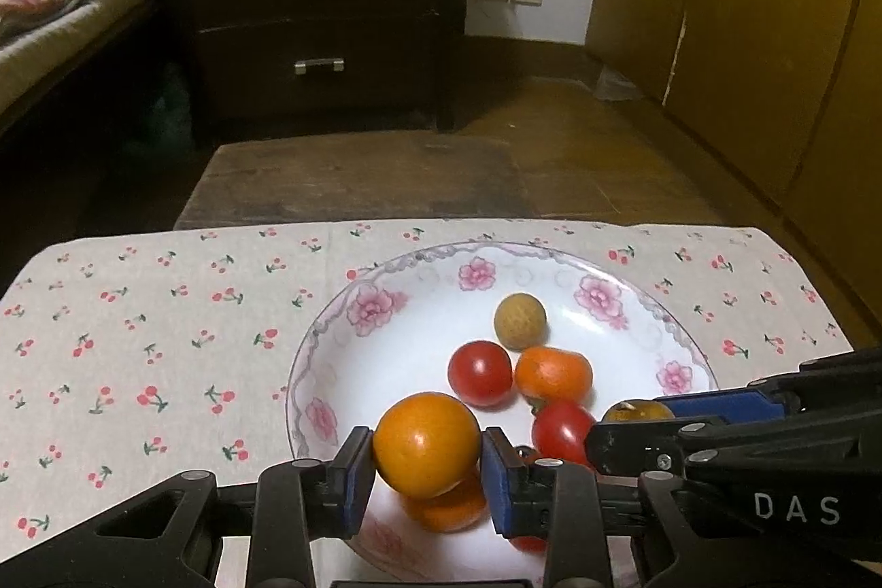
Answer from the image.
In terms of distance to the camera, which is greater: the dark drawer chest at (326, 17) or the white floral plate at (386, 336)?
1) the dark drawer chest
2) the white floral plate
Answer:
1)
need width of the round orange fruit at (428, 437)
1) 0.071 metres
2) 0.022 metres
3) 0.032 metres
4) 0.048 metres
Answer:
3)
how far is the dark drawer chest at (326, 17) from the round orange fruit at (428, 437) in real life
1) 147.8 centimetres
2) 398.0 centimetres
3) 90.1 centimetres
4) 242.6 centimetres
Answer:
3)
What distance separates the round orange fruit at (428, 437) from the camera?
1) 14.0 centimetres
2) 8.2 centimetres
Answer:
1)
